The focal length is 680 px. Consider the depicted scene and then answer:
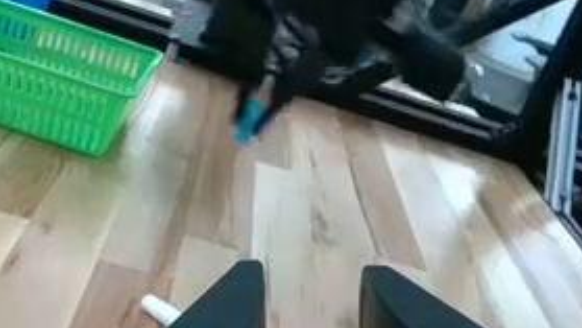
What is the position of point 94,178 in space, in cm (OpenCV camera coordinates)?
(-13.1, 1.0, 44.7)

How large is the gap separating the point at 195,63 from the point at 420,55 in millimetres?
408

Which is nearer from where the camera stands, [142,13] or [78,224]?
[78,224]

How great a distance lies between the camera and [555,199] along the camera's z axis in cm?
70.5

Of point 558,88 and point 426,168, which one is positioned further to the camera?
point 558,88

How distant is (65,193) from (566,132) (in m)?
0.540

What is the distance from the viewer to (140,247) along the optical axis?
0.395m

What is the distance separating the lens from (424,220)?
57.2 cm

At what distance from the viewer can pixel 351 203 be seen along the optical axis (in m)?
0.553

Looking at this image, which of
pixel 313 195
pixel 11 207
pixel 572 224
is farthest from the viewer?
pixel 572 224

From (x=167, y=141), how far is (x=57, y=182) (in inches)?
4.94

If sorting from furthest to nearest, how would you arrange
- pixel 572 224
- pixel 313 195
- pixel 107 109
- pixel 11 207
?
pixel 572 224
pixel 313 195
pixel 107 109
pixel 11 207

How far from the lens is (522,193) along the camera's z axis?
718 mm

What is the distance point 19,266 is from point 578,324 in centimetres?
38.6

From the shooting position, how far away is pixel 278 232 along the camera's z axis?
469 mm

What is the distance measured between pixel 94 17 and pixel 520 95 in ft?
1.656

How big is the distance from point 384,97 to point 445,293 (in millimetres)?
356

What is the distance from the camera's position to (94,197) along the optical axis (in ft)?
1.399

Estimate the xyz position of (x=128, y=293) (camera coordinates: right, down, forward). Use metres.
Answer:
(-0.087, 0.069, 0.356)

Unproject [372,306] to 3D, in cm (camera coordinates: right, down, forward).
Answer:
(1.2, 2.1, 9.9)

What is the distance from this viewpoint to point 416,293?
0.094 metres

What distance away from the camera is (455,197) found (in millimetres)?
642
